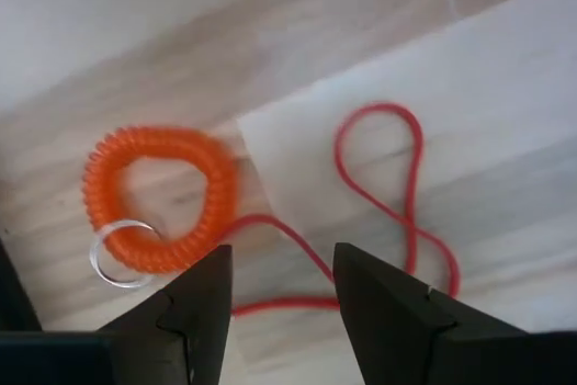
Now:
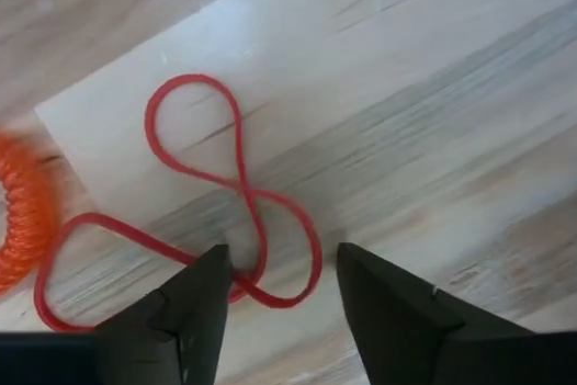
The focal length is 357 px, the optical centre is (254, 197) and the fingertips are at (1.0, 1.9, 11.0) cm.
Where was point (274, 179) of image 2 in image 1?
[434, 205]
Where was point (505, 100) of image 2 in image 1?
out of view
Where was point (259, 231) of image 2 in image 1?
[409, 253]
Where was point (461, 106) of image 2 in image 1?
out of view
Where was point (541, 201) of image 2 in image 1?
out of view
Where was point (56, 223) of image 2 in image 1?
[233, 216]
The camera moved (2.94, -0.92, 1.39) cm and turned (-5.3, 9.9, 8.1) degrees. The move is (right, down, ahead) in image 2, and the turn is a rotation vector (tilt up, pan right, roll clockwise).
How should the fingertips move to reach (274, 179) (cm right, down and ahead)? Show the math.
Match in image 1: (434, 205)
Lens distortion: small
Without the rotation = (434, 205) rotated by (5.3, -9.9, -8.1) degrees = (360, 153)
Disparity in x = 360 - 274 = 86 px
Pixels from centre = 360 - 254 = 106 px
Depth = (focal length * move right - pixels from centre * move ahead) / disparity = (357 * 2.94 - 106 * 1.39) / 86 = (1049.58 - 147.34) / 86 = 902.24 / 86 = 10.5 cm
Right of the camera = (x - centre x) * depth / focal length = (274 - 254) * 10.5 / 357 = 0.6 cm
Down from the camera = (y - centre y) * depth / focal length = (179 - 197) * 10.5 / 357 = -0.5 cm
From the fingertips = (right, down, depth) - fingertips = (0.6, -0.5, 10.5) - (1.0, 1.9, 11.0) = (-0.4, -2.4, -0.5) cm
Would the fingertips close on that exact spot? no
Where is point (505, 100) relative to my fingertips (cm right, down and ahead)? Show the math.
Match in image 1: out of view, so can't triangulate
Estimated depth: about 9.7 cm
Right of the camera = (x - centre x) * depth / focal length = (505 - 254) * 9.7 / 357 = 6.8 cm
Down from the camera = (y - centre y) * depth / focal length = (100 - 197) * 9.7 / 357 = -2.6 cm
From the fingertips = (right, down, depth) - fingertips = (6.8, -2.6, 9.7) - (1.0, 1.9, 11.0) = (5.8, -4.5, -1.3) cm
Would the fingertips close on that exact spot? no
